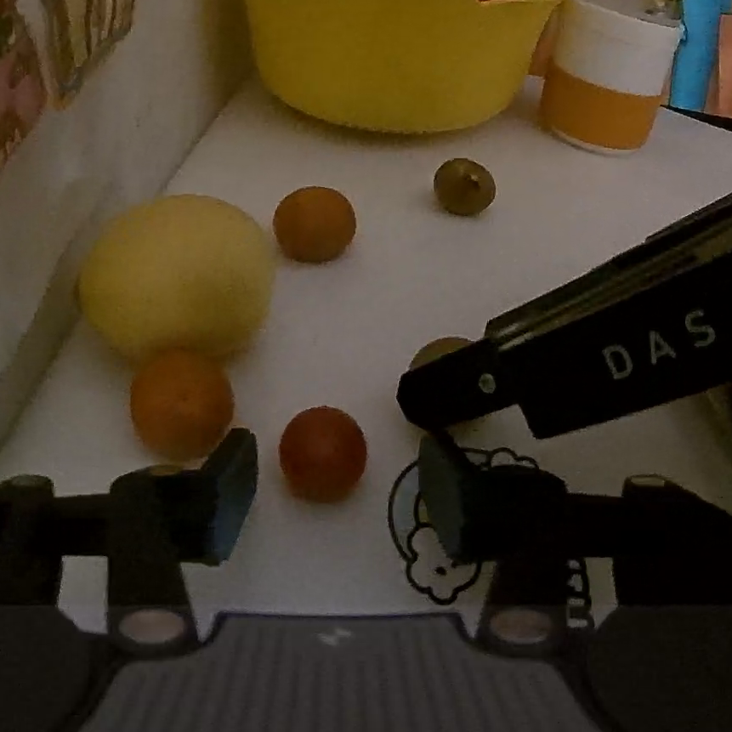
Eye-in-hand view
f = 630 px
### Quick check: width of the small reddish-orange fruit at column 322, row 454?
0.9 in.

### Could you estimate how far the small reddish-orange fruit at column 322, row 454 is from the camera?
6.4 in.

